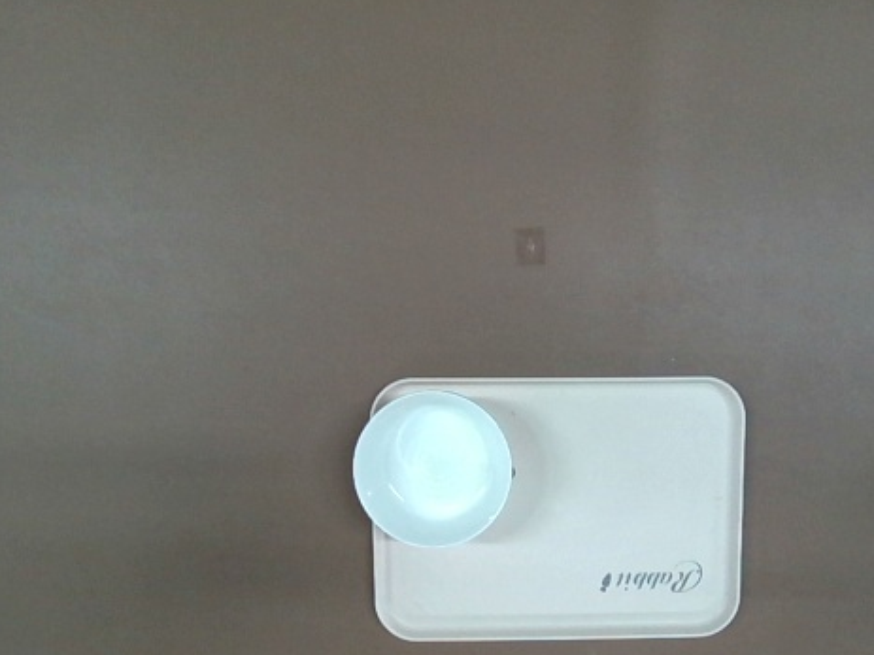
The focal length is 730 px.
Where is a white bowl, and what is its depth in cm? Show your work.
Position in the image: (431, 452)
Opposite edges: (353, 469), (510, 469)
Size in the image = 510 − 353 = 157 px
Actual size ≈ 11.9 cm
Depth = focal length × actual size ÷ size in the image = 730 × 11.9 ÷ 157 = 55.3 cm
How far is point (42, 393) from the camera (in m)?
0.592
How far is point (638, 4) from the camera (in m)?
0.572
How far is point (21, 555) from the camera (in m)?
0.605
